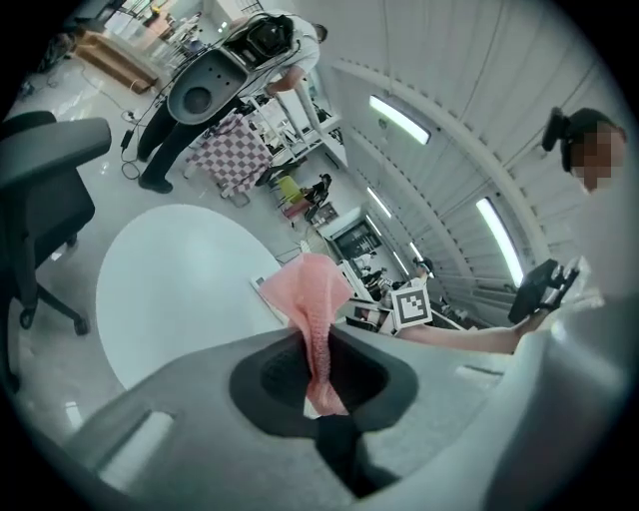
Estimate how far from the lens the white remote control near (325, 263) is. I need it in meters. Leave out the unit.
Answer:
Can't see any white remote control.
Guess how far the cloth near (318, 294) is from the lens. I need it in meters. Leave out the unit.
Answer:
0.09
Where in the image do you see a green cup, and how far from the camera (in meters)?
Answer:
Not in this picture.
